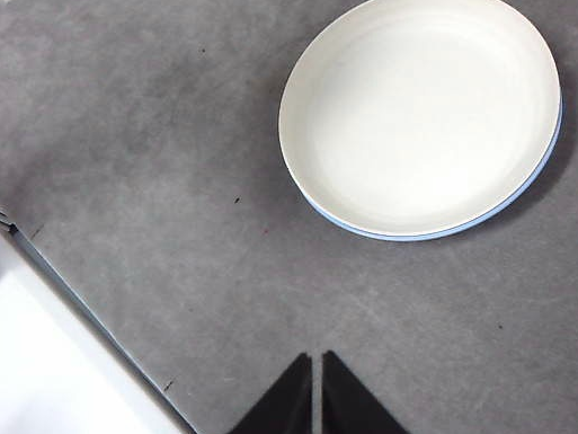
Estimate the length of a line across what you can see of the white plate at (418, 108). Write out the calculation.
Actual span ≈ 19.9 cm
Opposite edges: (284, 159), (556, 68)
Apparent span = √((556 - 284)² + (159 - 68)²) = 287 px
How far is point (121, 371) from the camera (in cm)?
40.1
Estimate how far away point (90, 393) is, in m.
0.40
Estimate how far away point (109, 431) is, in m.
0.38
